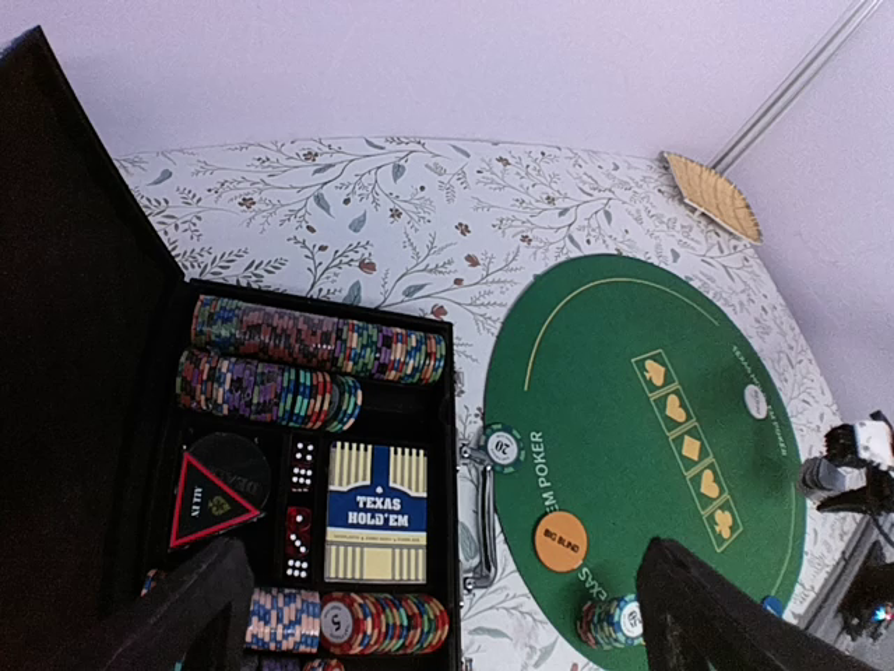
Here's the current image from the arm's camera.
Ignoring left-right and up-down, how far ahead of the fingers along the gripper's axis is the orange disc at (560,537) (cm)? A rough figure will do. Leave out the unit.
18
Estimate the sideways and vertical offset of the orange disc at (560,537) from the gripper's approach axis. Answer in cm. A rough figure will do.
right by 9 and down by 21
